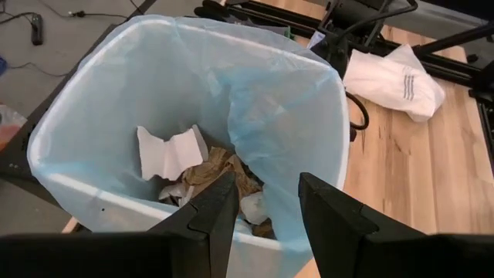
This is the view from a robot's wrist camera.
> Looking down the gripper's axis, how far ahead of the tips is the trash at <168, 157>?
19.8 cm
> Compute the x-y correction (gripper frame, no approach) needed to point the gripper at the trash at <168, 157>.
11.4 cm left, 7.3 cm down
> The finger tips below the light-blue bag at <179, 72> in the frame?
yes
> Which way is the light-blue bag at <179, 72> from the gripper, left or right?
left
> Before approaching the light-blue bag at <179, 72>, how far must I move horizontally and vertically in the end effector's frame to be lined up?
8.8 cm left, 3.3 cm up
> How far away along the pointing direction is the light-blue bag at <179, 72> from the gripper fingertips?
19.1 cm
